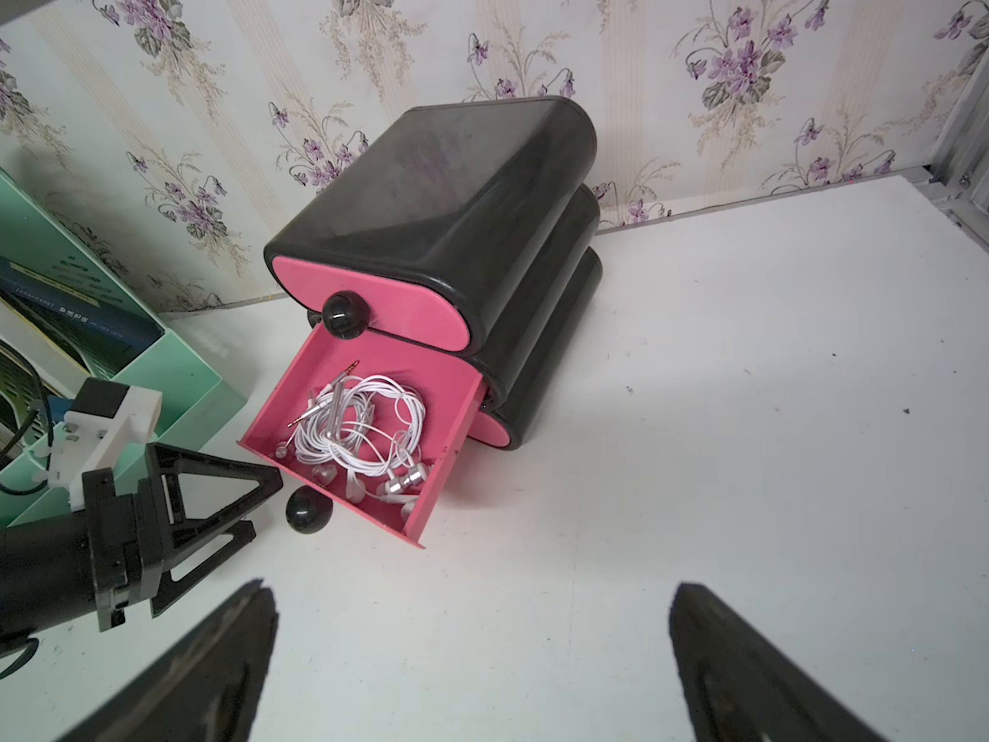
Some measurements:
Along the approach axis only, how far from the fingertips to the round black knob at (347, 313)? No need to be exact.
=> 194 millimeters along the approach axis.
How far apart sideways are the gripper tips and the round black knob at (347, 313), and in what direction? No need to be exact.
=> 78 millimeters left, more or less.
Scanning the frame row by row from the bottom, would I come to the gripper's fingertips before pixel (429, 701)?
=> No.
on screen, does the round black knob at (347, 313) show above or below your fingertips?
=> In the photo, the round black knob at (347, 313) is above the fingertips.
